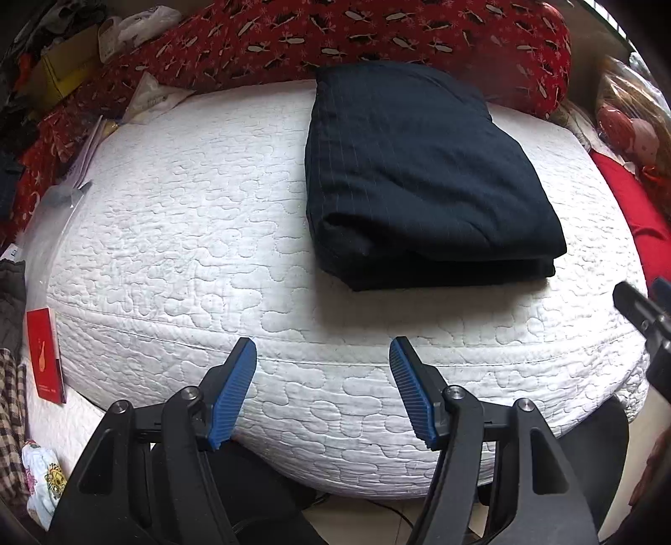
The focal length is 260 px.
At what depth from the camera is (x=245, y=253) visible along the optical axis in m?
0.212

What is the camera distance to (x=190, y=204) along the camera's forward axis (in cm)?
24.5

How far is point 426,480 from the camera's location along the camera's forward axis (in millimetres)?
155

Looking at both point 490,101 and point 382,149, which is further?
point 490,101

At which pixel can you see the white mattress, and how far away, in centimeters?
(189, 210), 24.2 centimeters

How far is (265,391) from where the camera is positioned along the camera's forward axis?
0.572 ft

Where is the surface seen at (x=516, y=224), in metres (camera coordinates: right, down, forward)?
(0.131, -0.034, 0.137)

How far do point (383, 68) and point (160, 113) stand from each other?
1.612 ft

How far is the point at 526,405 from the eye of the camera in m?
0.060

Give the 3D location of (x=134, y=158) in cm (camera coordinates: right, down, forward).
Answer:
(-32.6, -19.9, 32.1)

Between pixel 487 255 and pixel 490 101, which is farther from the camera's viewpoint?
pixel 490 101

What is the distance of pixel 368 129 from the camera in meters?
0.193

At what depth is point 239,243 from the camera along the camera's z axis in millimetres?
217

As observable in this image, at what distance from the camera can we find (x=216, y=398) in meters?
0.071

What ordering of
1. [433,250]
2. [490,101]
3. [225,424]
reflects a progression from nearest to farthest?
1. [225,424]
2. [433,250]
3. [490,101]

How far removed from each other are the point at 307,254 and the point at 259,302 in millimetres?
54

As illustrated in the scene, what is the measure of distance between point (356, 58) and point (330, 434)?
61.1 cm

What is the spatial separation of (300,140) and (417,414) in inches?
11.71
